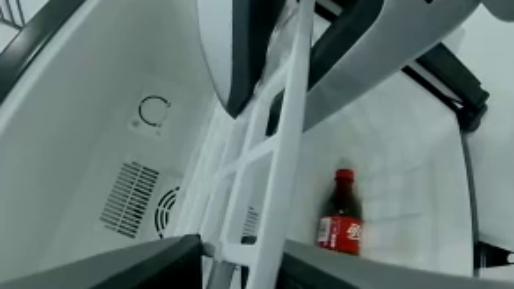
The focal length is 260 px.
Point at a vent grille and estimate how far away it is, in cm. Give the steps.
Position in the image: (129, 198)
Endpoints: (116, 231), (141, 167)
Span in the image = √((141 - 116)² + (231 - 167)²) = 69 px
Physical span ≈ 8.5 cm
Depth = focal length · physical span / span in the image = 260 · 8.5 / 69 = 32.0 cm
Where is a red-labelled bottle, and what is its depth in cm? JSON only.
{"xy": [340, 226], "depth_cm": 33.8}
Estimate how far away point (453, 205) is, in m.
0.25
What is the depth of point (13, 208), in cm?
14.4
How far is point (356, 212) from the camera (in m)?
0.36
